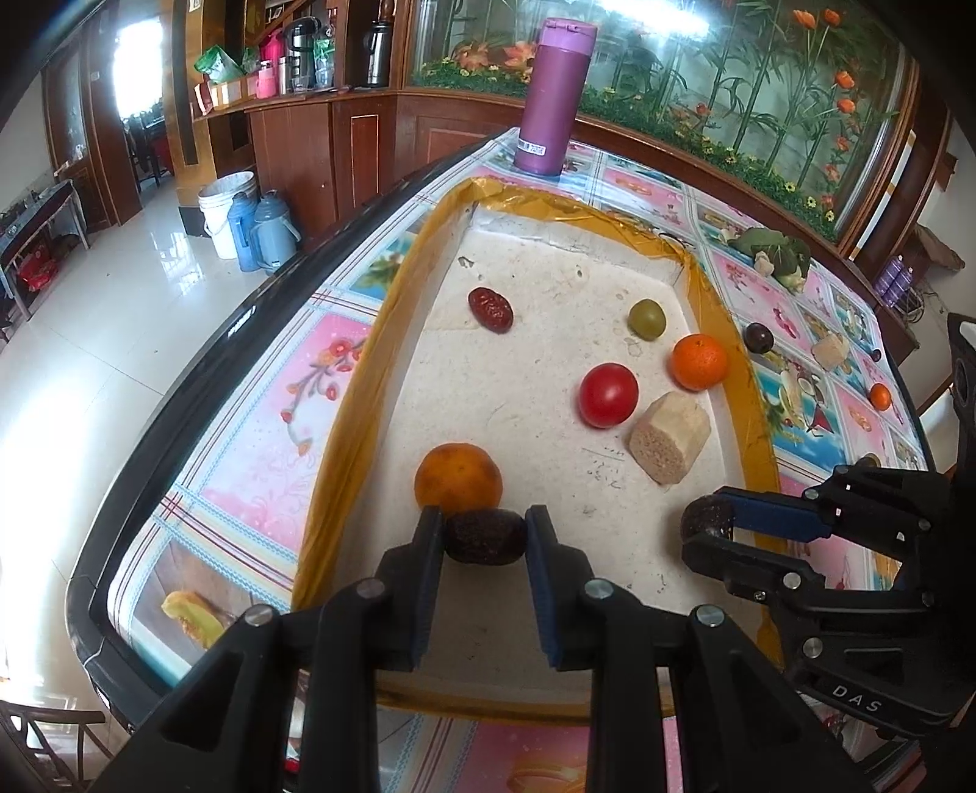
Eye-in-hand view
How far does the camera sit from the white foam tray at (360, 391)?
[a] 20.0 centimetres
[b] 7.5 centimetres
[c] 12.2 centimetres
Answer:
c
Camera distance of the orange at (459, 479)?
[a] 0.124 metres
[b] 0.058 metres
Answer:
a
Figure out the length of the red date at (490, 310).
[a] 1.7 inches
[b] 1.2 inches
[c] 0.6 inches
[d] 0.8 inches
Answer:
b
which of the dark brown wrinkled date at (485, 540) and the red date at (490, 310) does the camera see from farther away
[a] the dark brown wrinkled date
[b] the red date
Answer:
b
